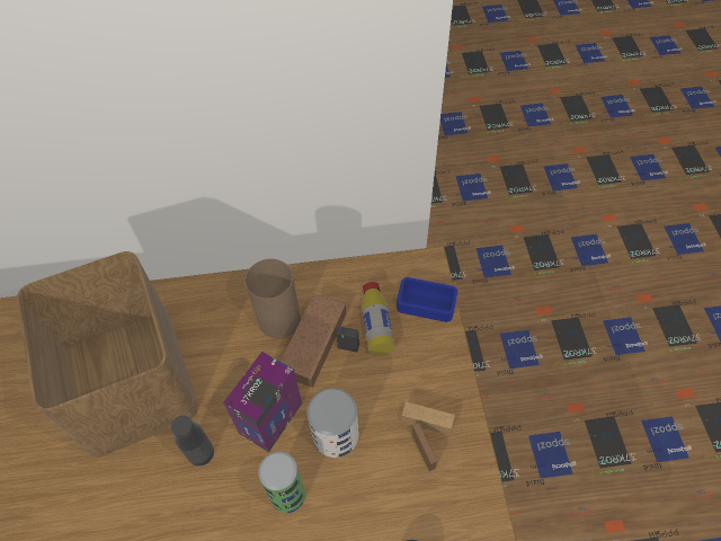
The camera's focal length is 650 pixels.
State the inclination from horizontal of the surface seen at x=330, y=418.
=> approximately 0°
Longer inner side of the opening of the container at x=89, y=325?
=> approximately 21.5 centimeters
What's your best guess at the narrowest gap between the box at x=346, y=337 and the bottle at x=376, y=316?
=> approximately 1.3 centimeters
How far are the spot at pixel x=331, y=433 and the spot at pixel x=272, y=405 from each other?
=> approximately 9.7 centimeters
